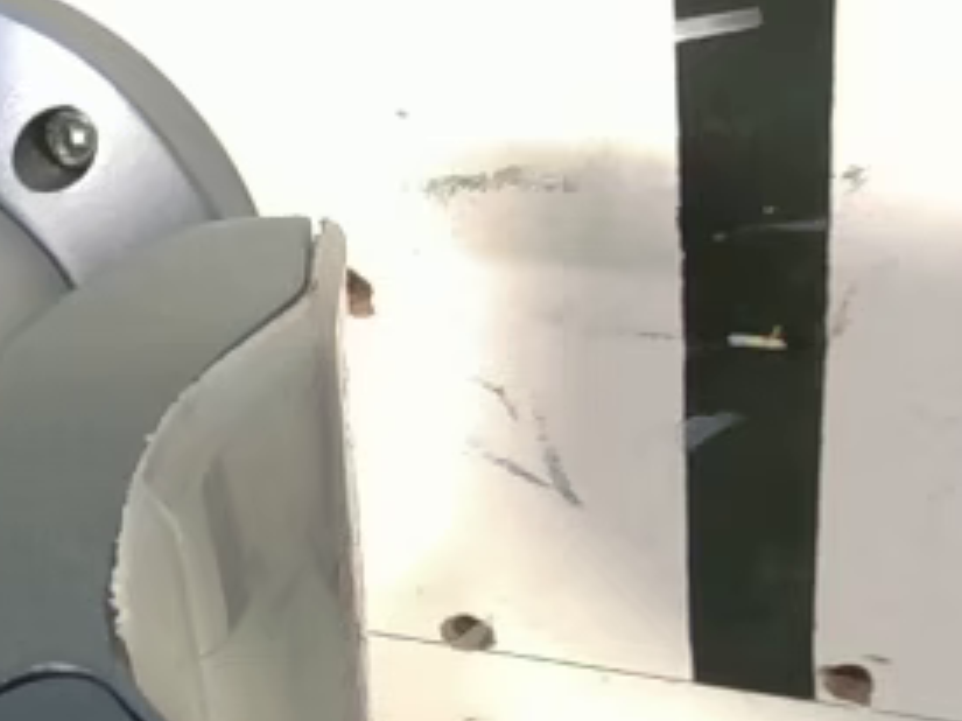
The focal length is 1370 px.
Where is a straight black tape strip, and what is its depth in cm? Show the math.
Pixel: (757, 204)
Opposite edges: (680, 213), (830, 213)
Apparent size = 830 − 680 = 150 px
Real size ≈ 2.0 cm
Depth = focal length × real size ÷ apparent size = 1370 × 2.0 ÷ 150 = 18.3 cm
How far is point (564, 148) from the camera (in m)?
0.195
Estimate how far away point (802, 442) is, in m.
0.205
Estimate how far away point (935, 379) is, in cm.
19.2
